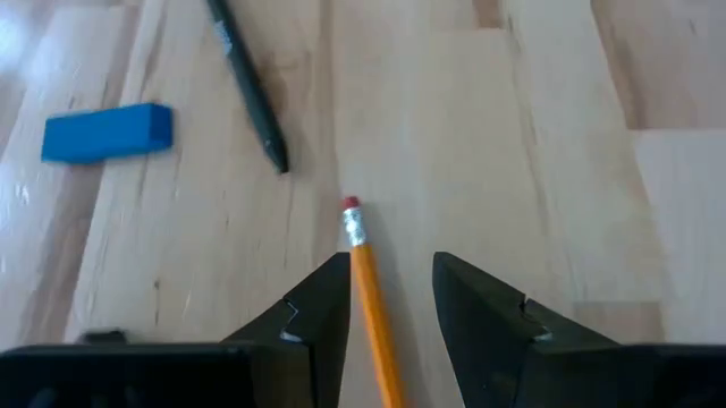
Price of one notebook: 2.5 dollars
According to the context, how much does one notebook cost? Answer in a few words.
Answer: 2.5 dollars
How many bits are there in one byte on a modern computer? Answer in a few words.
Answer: Eight bits
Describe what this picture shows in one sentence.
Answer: A black gripper is positioned over a wooden surface with a pencil between its jaws, and a dark pen-like object and a rectangular block lie nearby.
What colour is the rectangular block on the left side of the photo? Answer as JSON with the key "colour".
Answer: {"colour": "blue"}
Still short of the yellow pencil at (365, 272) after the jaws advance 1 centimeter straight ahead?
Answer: Yes.
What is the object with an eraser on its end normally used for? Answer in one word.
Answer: Writing
